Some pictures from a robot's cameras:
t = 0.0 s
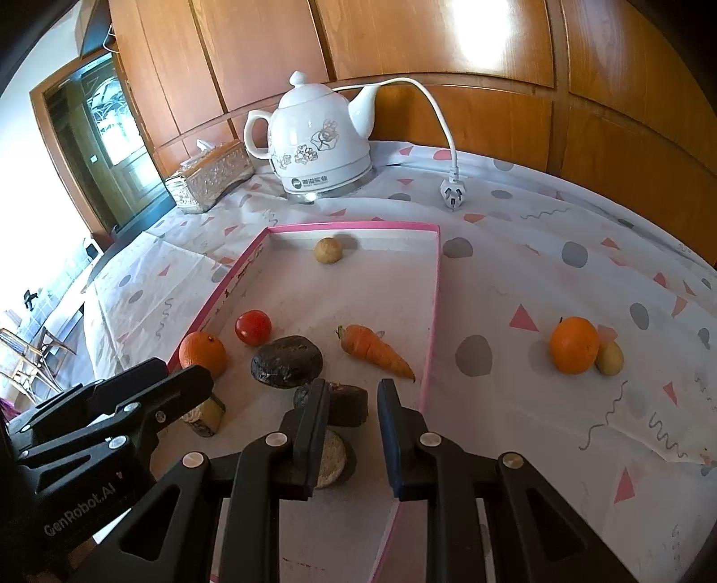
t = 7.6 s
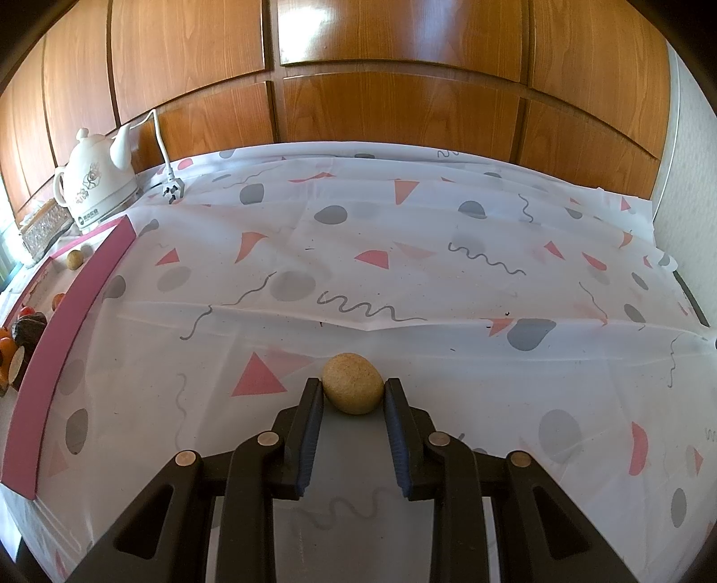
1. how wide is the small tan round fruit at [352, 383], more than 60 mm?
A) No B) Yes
A
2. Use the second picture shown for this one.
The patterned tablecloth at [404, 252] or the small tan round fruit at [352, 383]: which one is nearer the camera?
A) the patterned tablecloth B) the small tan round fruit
B
